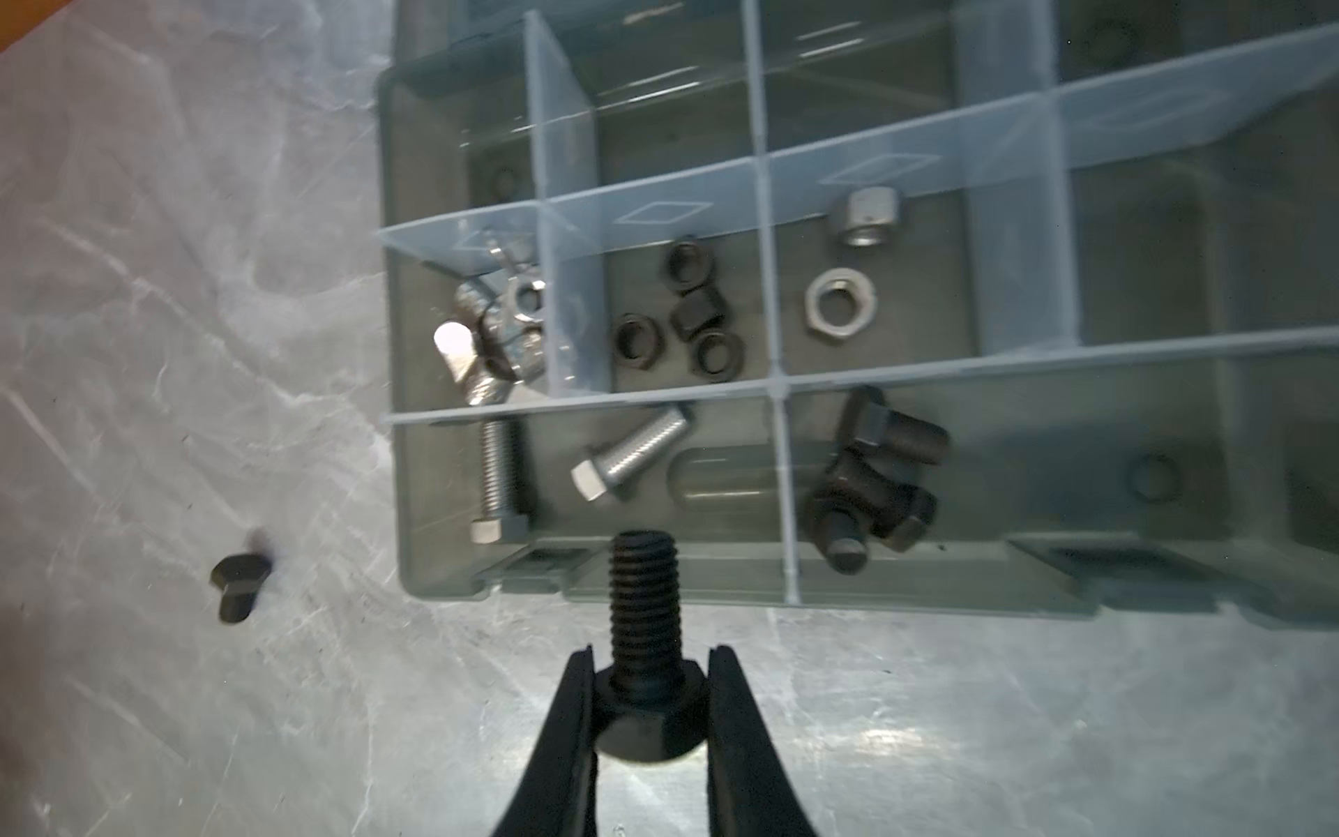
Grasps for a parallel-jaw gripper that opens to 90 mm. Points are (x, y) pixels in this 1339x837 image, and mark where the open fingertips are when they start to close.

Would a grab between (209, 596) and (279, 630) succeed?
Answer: Yes

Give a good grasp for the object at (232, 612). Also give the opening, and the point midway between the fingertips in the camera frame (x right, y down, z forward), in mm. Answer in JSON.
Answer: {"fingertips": [[225, 541], [294, 587]], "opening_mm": 56, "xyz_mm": [-221, 82, 262]}

